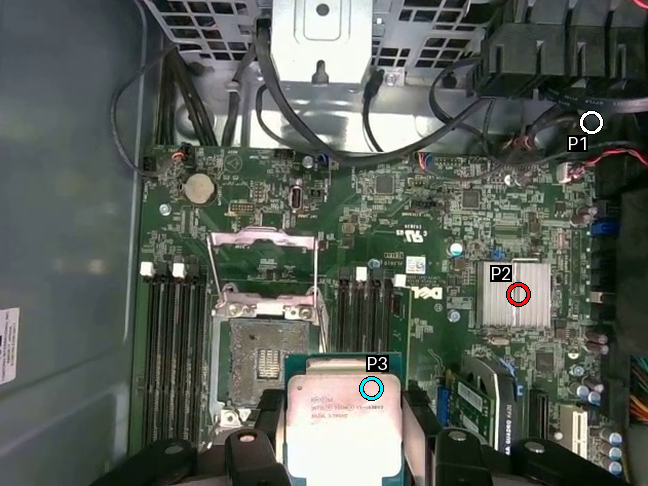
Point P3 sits 15 centimetres from the camera.
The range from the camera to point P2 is 26 centimetres.
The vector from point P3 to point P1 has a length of 24 centimetres.
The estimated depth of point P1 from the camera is 27 centimetres.
